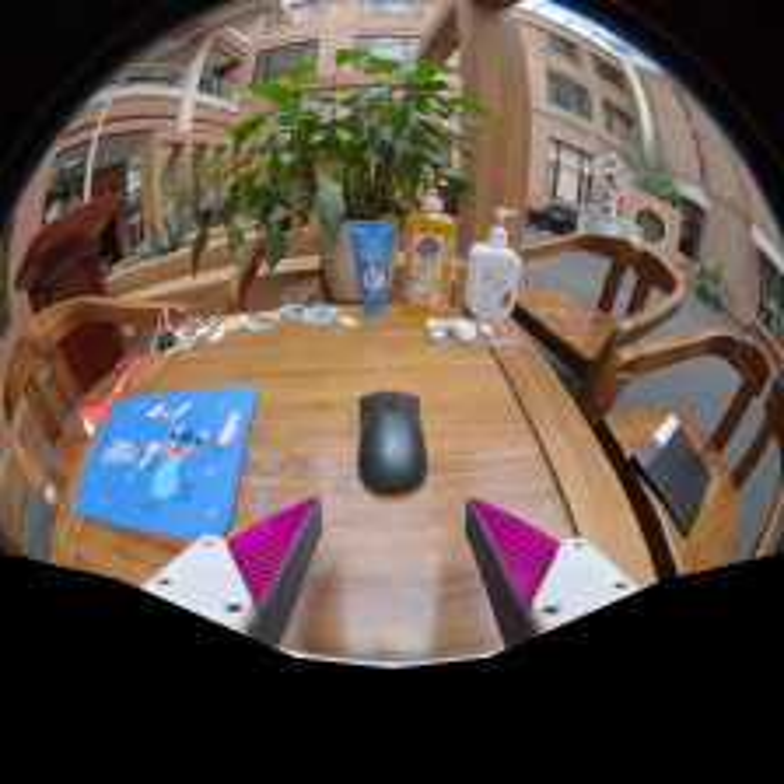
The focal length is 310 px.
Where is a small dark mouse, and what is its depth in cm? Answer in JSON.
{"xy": [393, 460], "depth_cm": 25.0}
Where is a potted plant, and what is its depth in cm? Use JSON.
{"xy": [316, 169], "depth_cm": 65.7}
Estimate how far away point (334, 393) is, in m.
0.355
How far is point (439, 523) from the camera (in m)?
0.232
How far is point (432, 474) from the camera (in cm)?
27.1
